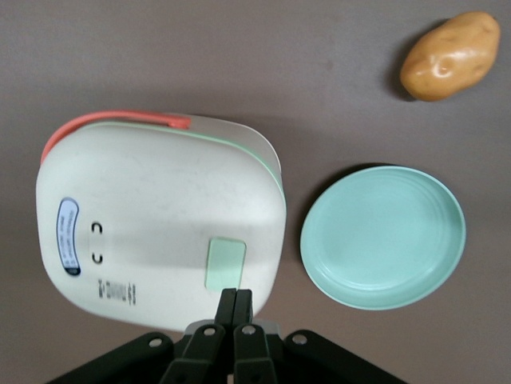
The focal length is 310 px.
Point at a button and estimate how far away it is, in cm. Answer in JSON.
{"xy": [224, 265], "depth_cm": 21.8}
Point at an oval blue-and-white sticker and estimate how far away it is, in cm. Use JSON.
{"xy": [69, 237], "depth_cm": 21.9}
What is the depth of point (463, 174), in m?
0.37
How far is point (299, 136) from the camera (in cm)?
36.9
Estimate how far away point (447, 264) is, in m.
0.38
